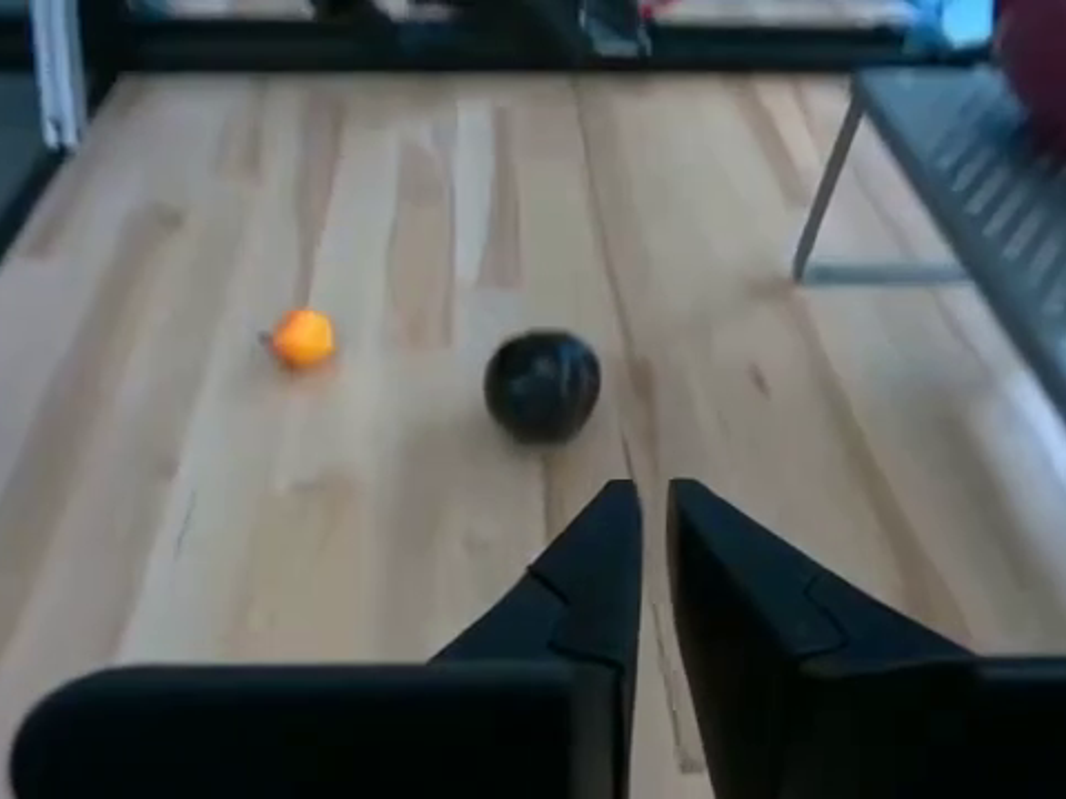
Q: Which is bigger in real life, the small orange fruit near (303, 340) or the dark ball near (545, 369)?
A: dark ball
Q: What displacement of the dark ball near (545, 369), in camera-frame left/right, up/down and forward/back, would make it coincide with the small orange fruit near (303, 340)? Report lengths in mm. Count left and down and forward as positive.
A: [135, -18, 49]
